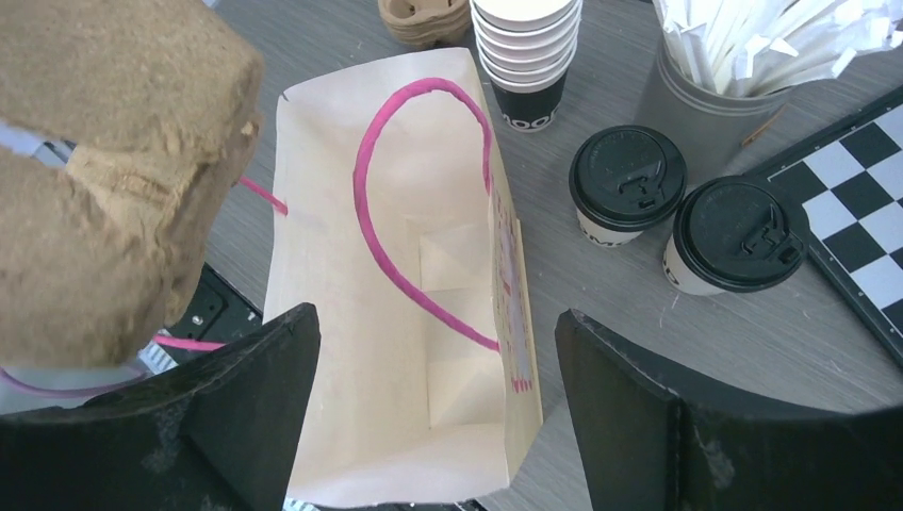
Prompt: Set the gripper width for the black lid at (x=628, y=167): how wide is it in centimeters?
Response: Around 8.4 cm

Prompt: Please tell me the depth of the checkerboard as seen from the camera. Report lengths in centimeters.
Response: Around 42.1 cm

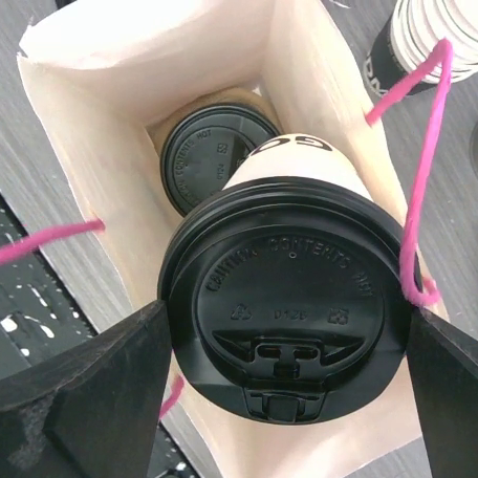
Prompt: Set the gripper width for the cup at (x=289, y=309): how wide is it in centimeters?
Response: Around 8.3 cm

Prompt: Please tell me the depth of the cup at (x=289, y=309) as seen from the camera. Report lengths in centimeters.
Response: Around 13.8 cm

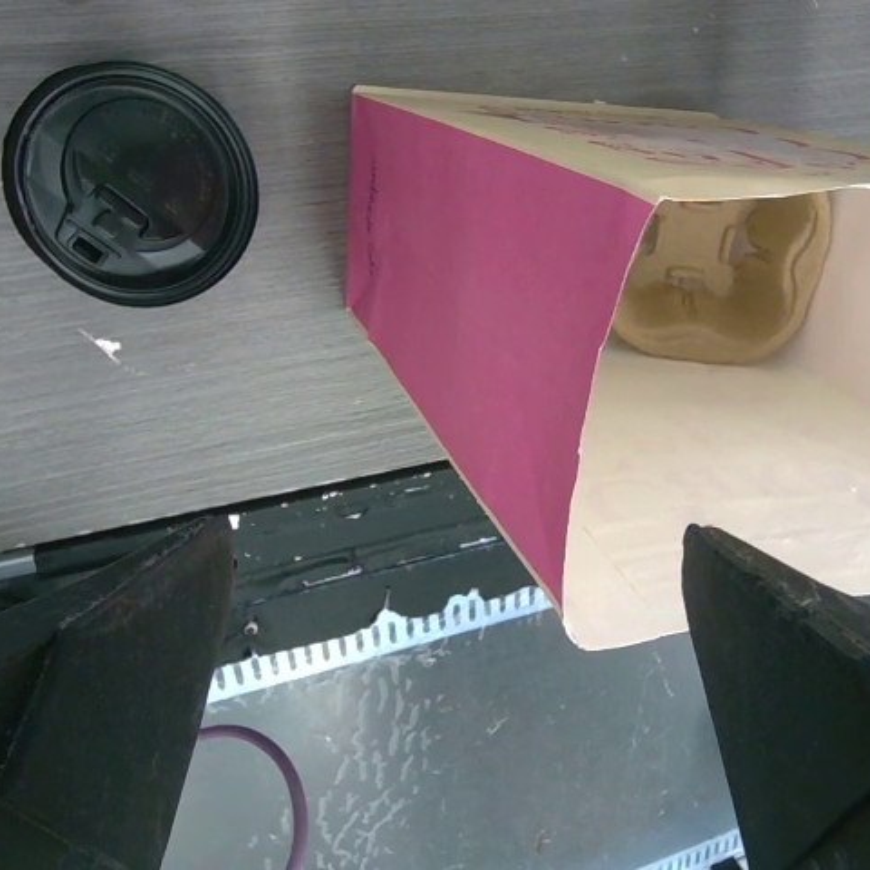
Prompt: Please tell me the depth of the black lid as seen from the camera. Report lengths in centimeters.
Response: Around 31.1 cm

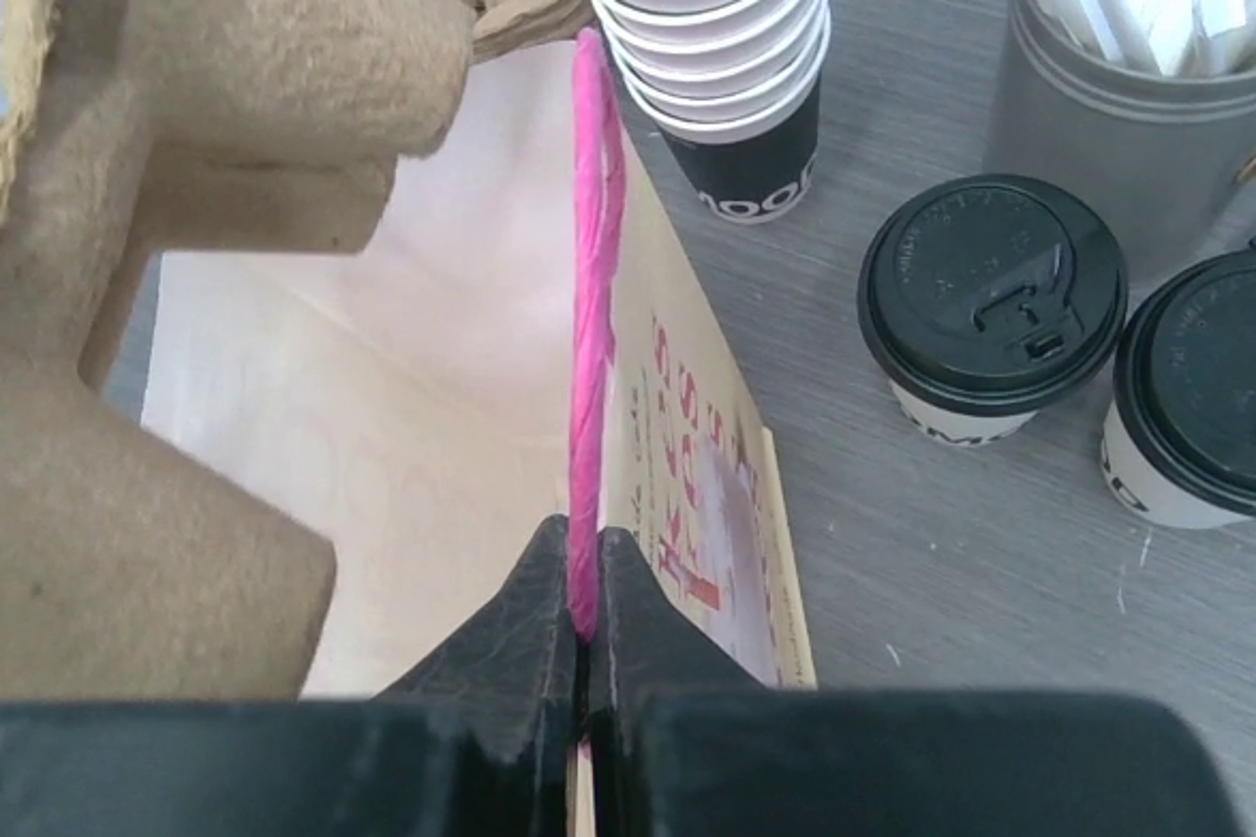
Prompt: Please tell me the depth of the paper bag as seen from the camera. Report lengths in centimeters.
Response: Around 29.4 cm

